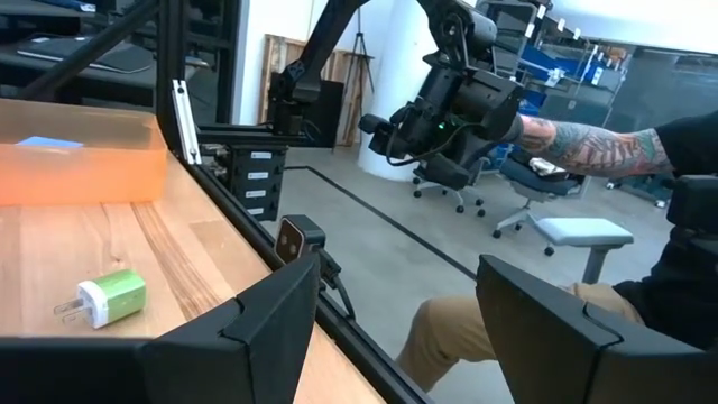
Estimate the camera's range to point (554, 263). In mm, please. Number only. 2635
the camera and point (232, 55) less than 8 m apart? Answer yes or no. Yes.
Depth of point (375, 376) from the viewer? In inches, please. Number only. 10.9
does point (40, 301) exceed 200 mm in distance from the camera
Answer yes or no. Yes.
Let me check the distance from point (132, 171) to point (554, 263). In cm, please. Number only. 281.5
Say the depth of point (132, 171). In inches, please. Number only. 16.3
